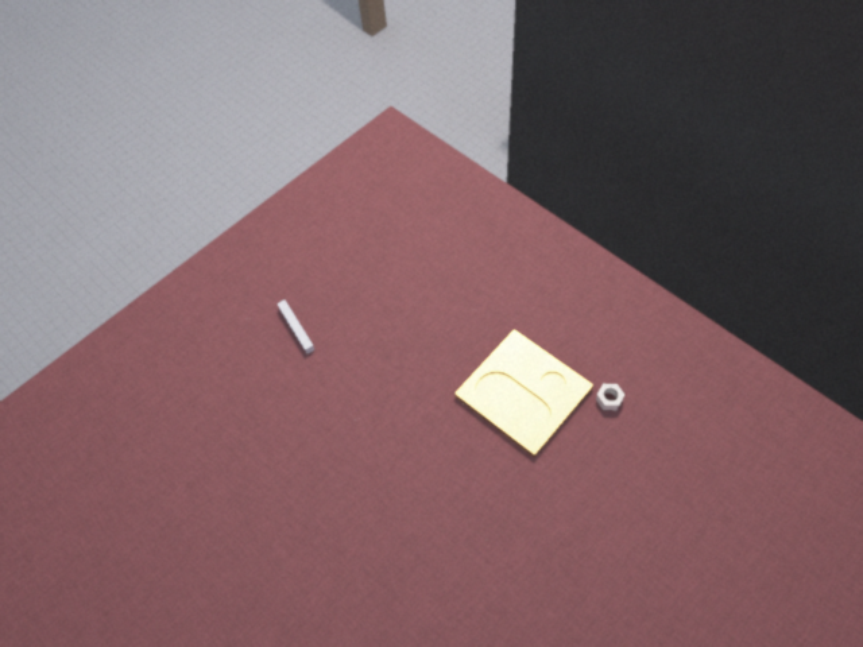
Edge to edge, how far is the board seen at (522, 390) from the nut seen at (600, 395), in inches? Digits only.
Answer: 0.4
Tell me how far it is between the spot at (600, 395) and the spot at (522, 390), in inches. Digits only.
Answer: 3.4
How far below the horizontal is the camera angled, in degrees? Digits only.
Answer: 59
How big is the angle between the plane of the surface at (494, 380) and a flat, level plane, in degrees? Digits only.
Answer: 2
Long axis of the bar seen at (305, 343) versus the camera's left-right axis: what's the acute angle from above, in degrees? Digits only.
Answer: 58
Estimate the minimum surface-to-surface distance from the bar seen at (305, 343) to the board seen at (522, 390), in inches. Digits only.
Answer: 7.0
